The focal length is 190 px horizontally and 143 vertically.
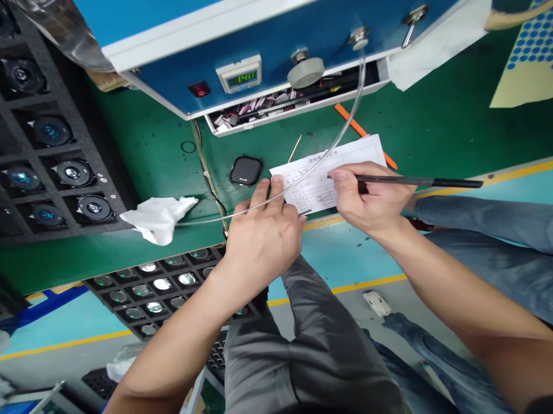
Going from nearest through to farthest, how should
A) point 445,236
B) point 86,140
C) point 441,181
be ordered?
1. point 441,181
2. point 86,140
3. point 445,236

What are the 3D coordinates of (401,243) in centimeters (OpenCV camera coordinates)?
(15.2, 6.1, 25.1)

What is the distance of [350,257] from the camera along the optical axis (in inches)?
46.86

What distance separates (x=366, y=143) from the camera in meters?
0.248

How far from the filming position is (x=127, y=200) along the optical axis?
0.747ft

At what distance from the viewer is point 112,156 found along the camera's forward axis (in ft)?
0.725

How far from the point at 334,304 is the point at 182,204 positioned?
575 mm

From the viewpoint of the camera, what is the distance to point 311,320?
1.648 feet

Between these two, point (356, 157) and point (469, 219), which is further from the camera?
point (469, 219)

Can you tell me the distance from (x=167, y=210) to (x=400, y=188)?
0.903ft

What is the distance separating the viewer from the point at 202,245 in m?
0.292

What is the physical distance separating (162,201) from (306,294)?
0.602 m

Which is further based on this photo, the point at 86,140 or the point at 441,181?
the point at 86,140

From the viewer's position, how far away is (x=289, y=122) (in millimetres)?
242

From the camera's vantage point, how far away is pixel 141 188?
0.829 feet

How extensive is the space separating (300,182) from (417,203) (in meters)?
0.828

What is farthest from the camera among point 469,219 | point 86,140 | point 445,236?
point 445,236

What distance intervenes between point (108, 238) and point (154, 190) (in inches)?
5.56

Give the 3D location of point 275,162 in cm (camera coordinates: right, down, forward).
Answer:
(-0.3, -8.0, 25.7)

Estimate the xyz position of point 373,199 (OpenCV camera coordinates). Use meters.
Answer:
(0.100, -0.010, 0.211)

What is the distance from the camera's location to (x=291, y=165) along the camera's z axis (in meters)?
0.252

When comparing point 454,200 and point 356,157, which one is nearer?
point 356,157

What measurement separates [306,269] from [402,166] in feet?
2.130
